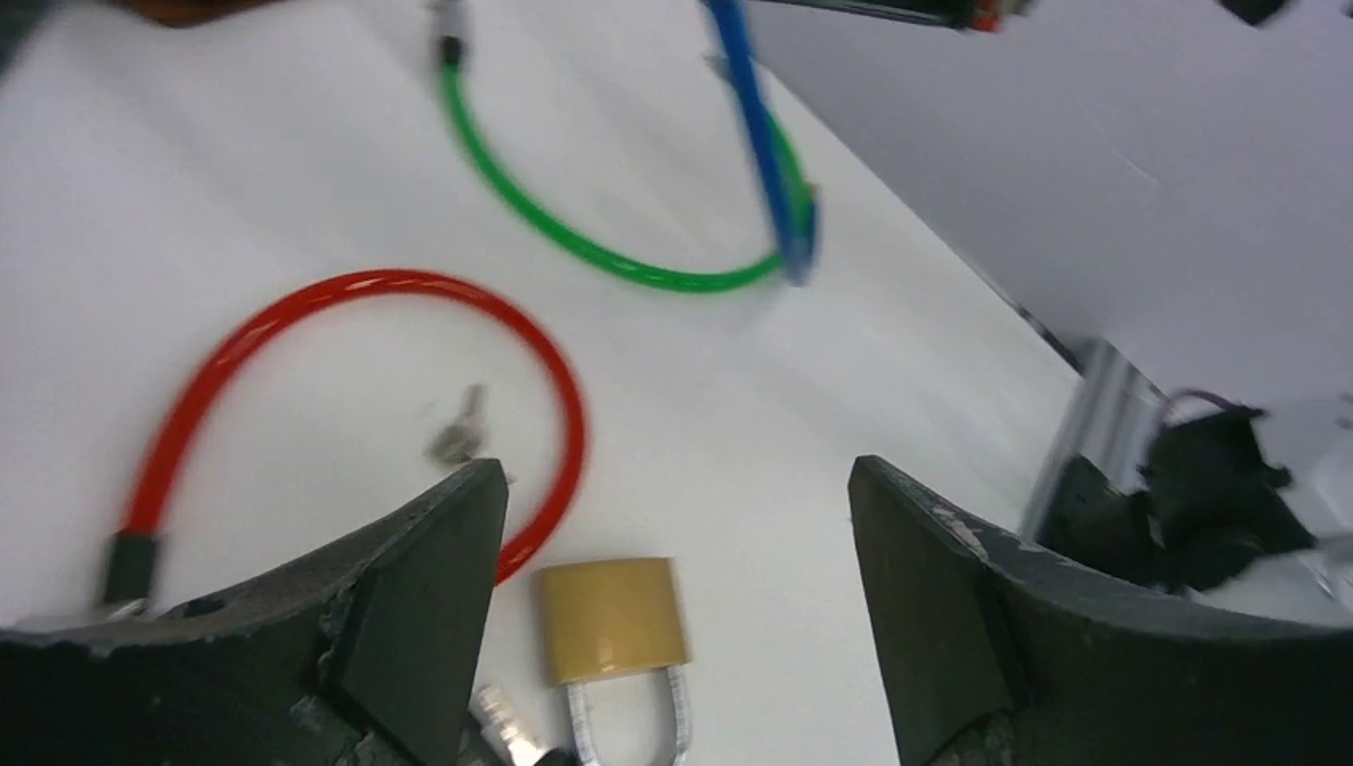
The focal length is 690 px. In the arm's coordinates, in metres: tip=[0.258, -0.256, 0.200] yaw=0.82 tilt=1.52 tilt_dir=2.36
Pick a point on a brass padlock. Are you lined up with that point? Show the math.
Brass padlock: pixel (608, 599)
Spot straight below the gripper: (496, 672)
Error right in the picture ≈ 0.042 m
Error up in the picture ≈ 0.031 m
Picture right, in the arm's axes = (cos(yaw), sin(yaw)) = (cos(0.82), sin(0.82)) = (0.682, 0.731)
Picture up, in the arm's axes = (-sin(yaw), cos(yaw)) = (-0.731, 0.682)
Move = error right × picture right + error up × picture up = 0.042 × (0.682, 0.731) + 0.031 × (-0.731, 0.682) = (0.006, 0.052) m
Goal = tip + move = (0.258, -0.256) + (0.006, 0.052) = (0.264, -0.204) m
Length of the move = √(0.006² + 0.052²) = 0.052 m
Lined up (within 0.02 m)? 0.052 ≥ 0.02, so no
